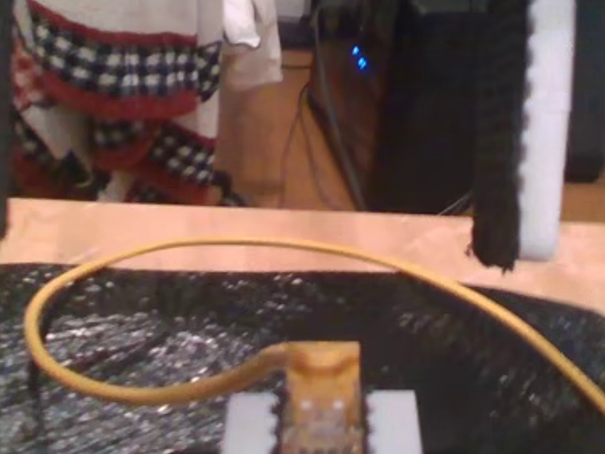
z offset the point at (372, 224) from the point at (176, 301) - 20.3 cm
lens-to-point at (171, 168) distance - 131.9 cm
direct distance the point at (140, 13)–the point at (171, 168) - 28.6 cm
